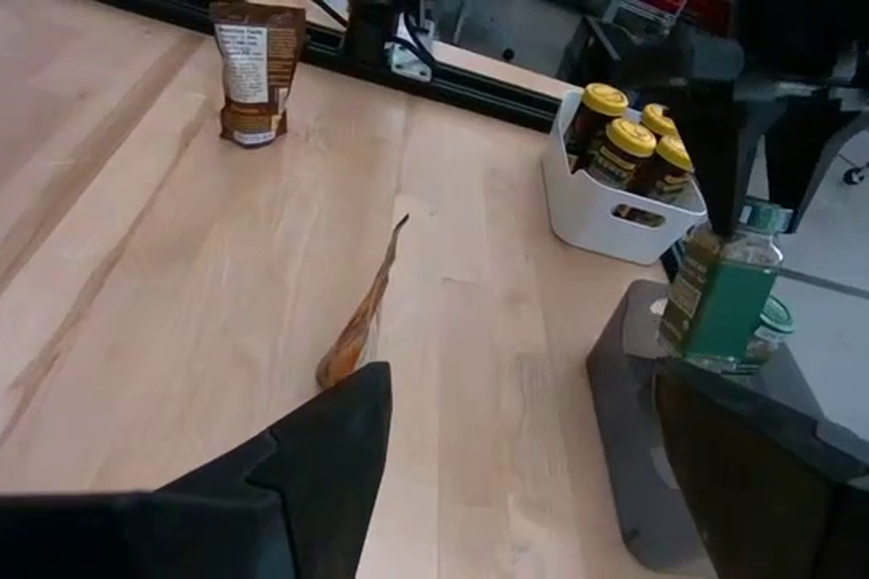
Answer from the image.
To make more packing room between the gripper and the orange-brown packet at (261, 31), which direction should the orange-brown packet at (261, 31) be pushed, as seen from the camera, right or left? left
To move the white bin at (597, 232) farther from the frame's centre, would a left or right pan of the camera help? left
